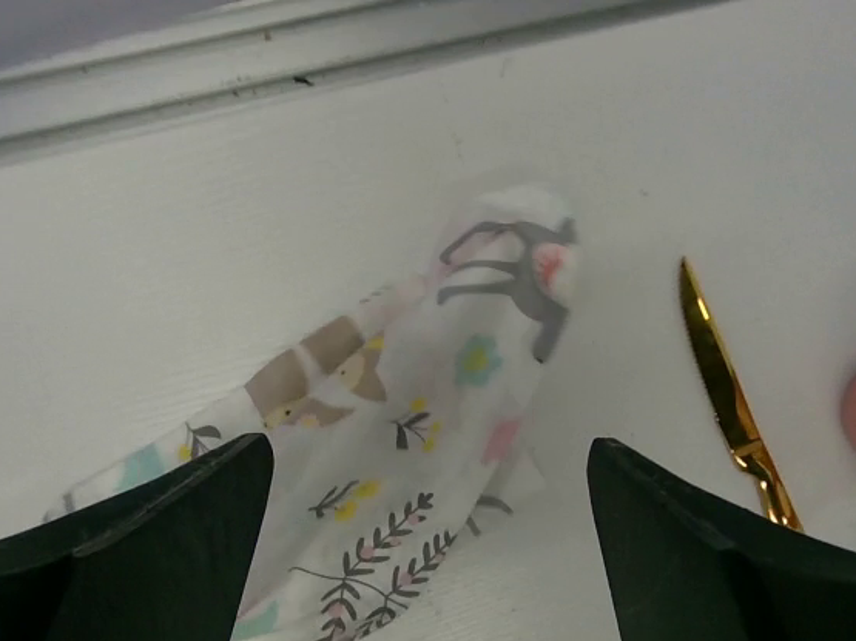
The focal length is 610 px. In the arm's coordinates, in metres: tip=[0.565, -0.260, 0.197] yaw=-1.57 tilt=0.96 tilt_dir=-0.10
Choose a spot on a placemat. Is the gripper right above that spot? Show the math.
Placemat: at (414, 447)
Spot straight below the gripper: (398, 435)
Error right in the image ≈ 0.008 m
Error up in the image ≈ -0.006 m
Image right, in the arm's axes = (cos(yaw), sin(yaw)) = (cos(-1.57), sin(-1.57)) = (0.001, -1.000)
Image up, in the arm's axes = (-sin(yaw), cos(yaw)) = (1.000, 0.001)
Move = error right · image right + error up · image up = 0.008 · (0.001, -1.000) + (-0.006) · (1.000, 0.001) = (-0.006, -0.008) m
Goal = tip + move = (0.565, -0.260) + (-0.006, -0.008) = (0.559, -0.268) m
Distance to move = √((-0.006)² + (-0.008)²) = 0.010 m
Lined up (within 0.02 m)? 0.010 < 0.02, so yes
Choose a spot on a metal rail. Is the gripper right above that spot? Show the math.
Metal rail: at (352, 53)
Spot straight below the gripper: (398, 435)
Error right in the image ≈ -0.026 m
Error up in the image ≈ 0.200 m
Image right, in the arm's axes = (cos(yaw), sin(yaw)) = (cos(-1.57), sin(-1.57)) = (0.001, -1.000)
Image up, in the arm's axes = (-sin(yaw), cos(yaw)) = (1.000, 0.001)
Move = error right · image right + error up · image up = -0.026 · (0.001, -1.000) + 0.200 · (1.000, 0.001) = (0.200, 0.026) m
Goal = tip + move = (0.565, -0.260) + (0.200, 0.026) = (0.765, -0.234) m
Distance to move = √(0.200² + 0.026²) = 0.202 m
Lined up (within 0.02 m)? 0.202 ≥ 0.02, so no
